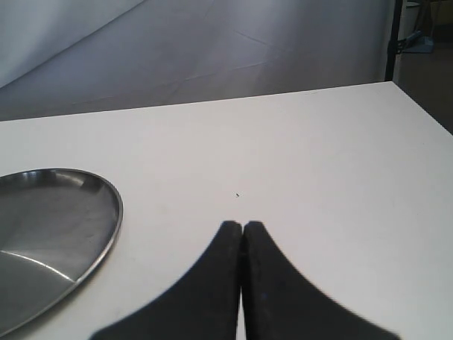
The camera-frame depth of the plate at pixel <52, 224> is forty centimetres.
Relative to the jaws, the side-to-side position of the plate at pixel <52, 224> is twenty centimetres left.
